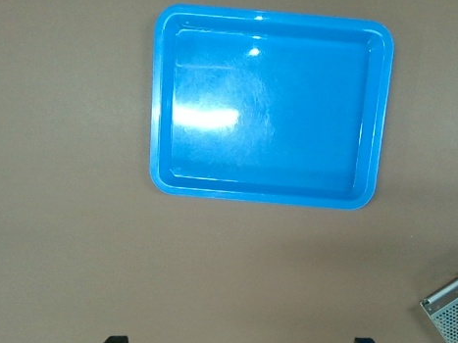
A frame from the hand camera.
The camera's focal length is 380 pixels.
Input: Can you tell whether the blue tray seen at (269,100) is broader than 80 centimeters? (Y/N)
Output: N
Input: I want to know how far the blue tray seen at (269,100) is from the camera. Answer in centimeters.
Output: The depth is 56.5 centimeters.
